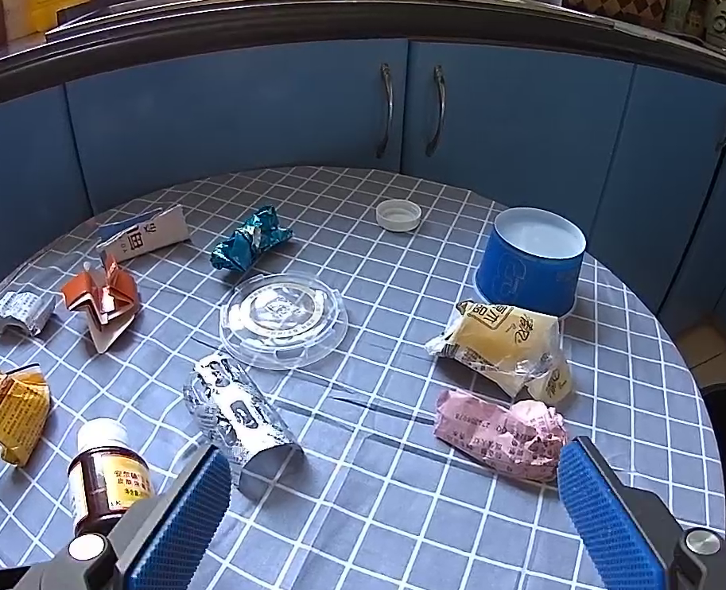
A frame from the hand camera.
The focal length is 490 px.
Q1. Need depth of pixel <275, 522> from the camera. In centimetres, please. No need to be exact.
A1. 22 centimetres

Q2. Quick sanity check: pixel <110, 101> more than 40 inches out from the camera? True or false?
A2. false

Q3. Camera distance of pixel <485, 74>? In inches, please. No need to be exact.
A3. 21 inches

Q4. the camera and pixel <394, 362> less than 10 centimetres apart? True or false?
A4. false

